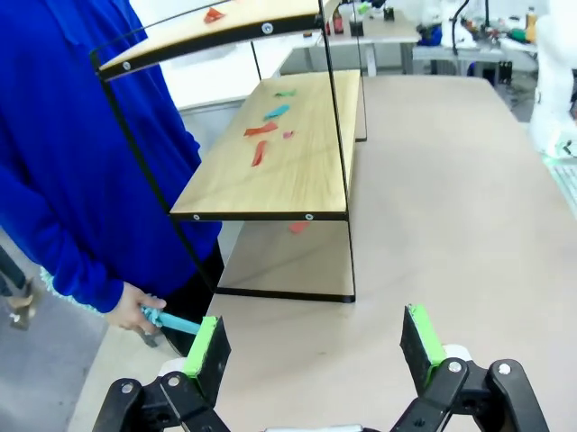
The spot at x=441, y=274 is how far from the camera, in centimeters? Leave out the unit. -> 41.3
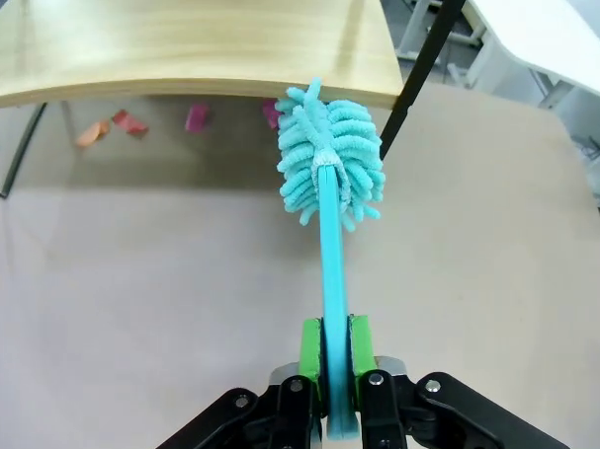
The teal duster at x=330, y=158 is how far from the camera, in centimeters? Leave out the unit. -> 19.2
